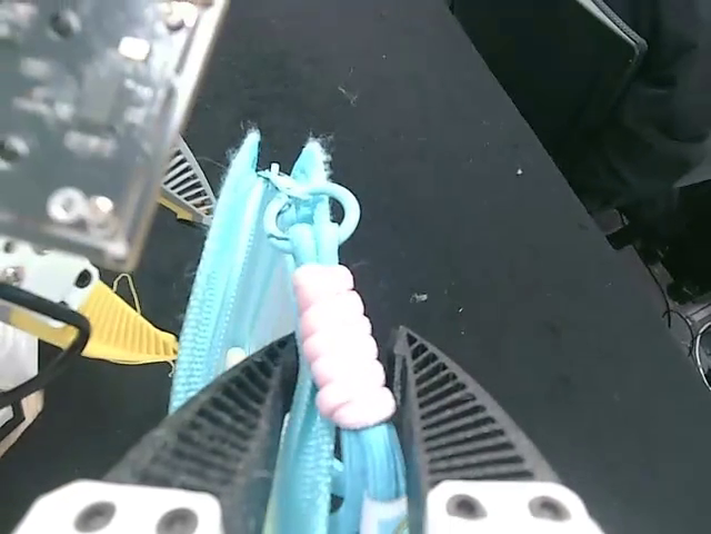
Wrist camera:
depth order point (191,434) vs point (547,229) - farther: Point (547,229).
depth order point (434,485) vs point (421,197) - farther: Point (421,197).
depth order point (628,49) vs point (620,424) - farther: Point (628,49).
